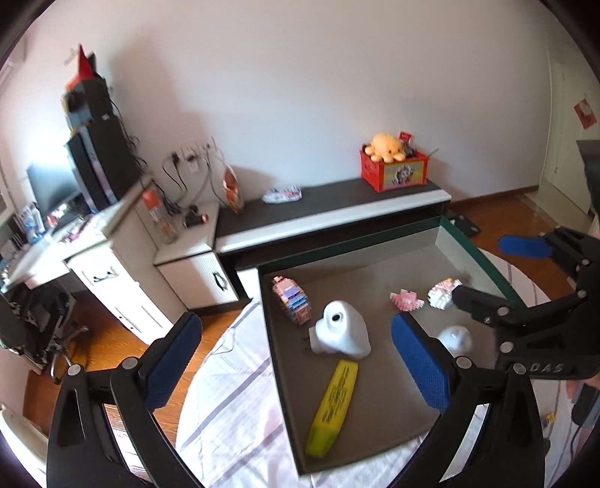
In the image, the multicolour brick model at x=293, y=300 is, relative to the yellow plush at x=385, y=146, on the left.
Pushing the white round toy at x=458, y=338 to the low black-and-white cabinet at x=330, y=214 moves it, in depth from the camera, farther
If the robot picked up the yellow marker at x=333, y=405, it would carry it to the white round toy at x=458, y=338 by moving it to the right in the frame.
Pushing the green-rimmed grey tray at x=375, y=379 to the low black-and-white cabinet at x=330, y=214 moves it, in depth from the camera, farther
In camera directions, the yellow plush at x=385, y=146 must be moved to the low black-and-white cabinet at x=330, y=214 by 10.8 in left, 13.2 in down and 1.1 in forward.
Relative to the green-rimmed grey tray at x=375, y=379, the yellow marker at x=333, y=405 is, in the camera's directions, 1.9 in left, 0.4 in down and 0.9 in back.
